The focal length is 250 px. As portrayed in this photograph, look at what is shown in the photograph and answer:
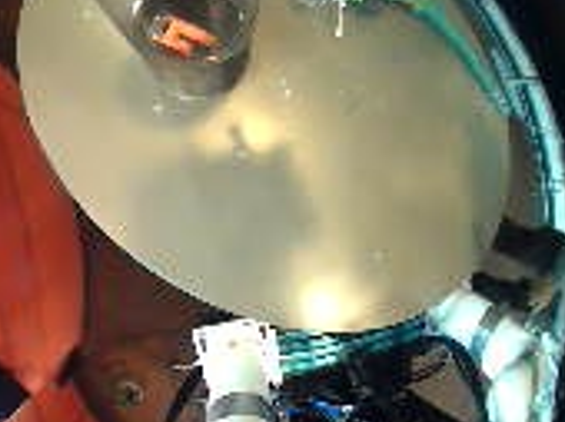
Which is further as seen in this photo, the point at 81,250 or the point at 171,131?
the point at 81,250

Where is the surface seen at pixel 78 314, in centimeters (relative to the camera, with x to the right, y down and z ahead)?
(-77.9, 41.1, 70.0)

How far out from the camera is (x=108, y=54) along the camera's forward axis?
25.2cm

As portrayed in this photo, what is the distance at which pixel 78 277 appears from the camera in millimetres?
712

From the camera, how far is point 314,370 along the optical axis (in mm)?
443

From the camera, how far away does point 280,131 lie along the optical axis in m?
0.315

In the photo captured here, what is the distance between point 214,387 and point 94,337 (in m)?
1.008

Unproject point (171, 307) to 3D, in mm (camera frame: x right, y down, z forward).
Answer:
(-442, 410, 940)

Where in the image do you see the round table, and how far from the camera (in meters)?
(334, 157), 0.334 meters

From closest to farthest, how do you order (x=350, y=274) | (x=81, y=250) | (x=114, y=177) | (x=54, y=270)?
(x=114, y=177)
(x=350, y=274)
(x=54, y=270)
(x=81, y=250)

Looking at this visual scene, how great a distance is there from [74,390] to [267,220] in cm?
146.5

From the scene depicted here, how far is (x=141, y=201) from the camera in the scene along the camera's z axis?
0.903 ft

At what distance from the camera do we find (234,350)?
0.365 meters

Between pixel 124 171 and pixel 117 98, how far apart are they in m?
0.097

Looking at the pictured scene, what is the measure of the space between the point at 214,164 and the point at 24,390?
79.0 centimetres

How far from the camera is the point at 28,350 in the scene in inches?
15.75

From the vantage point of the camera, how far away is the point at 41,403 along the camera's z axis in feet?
1.681
